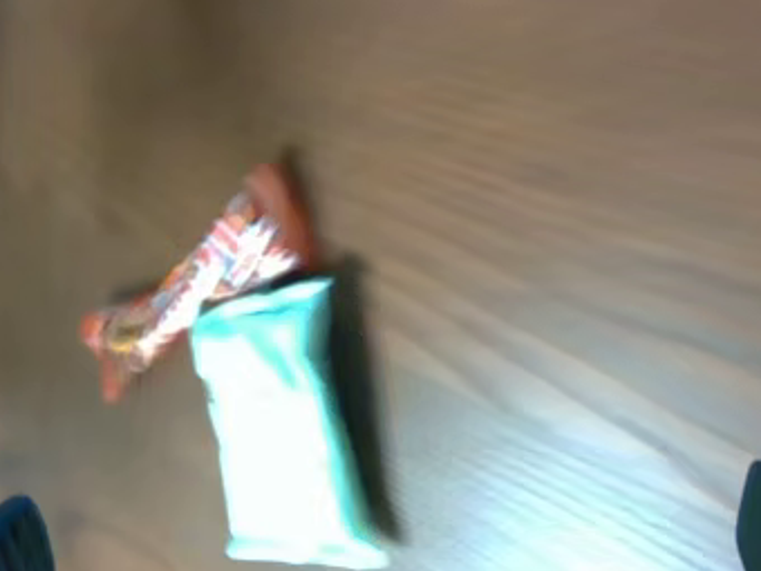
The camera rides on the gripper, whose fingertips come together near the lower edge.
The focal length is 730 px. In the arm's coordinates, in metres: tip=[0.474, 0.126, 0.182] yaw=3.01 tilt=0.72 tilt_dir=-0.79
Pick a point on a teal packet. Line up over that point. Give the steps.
Teal packet: pixel (298, 516)
Spot straight below the gripper: (687, 375)
Error right in the image: about -0.157 m
Error up in the image: about -0.074 m
Image right, in the arm's axes = (cos(yaw), sin(yaw)) = (cos(3.01), sin(3.01)) = (-0.991, 0.131)
Image up, in the arm's axes = (-sin(yaw), cos(yaw)) = (-0.131, -0.991)
Move = error right * image right + error up * image up = -0.157 * (-0.991, 0.131) + (-0.074) * (-0.131, -0.991) = (0.165, 0.053) m
Goal = tip + move = (0.474, 0.126) + (0.165, 0.053) = (0.639, 0.179) m
Distance to move = sqrt(0.165^2 + 0.053^2) = 0.173 m
Lined up before moving (within 0.02 m)? 0.173 >= 0.02, so no
